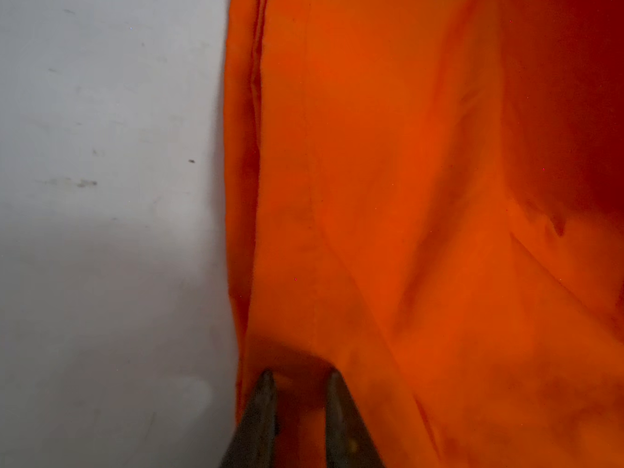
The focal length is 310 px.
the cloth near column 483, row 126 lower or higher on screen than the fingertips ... higher
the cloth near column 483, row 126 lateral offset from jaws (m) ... right: 0.097
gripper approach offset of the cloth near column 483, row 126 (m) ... 0.098
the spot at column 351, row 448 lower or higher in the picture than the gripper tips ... lower
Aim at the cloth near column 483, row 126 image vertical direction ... up
